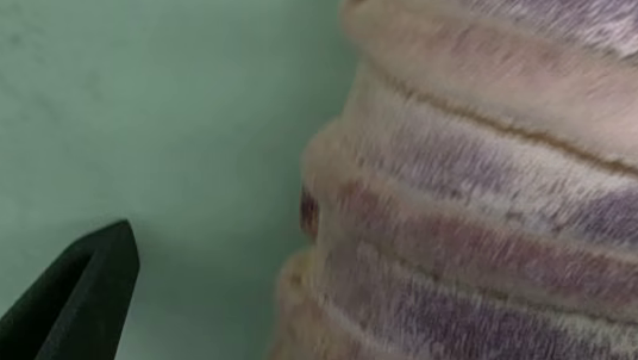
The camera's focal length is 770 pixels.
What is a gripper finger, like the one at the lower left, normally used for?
It is used for grasping and holding objects.
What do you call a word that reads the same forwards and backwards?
It is called a palindrome.
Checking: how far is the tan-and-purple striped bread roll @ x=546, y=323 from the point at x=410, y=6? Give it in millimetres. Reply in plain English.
The distance is about 37 millimetres.
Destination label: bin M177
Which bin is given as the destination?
The destination is bin M177.
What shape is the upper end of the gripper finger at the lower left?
Tapered to a blunt point
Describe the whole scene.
A large ridged object with tan, reddish and purple bands fills the right side of the view. Behind it is a plain, pale green surface. A black gripper finger reaches in from the lower left corner.
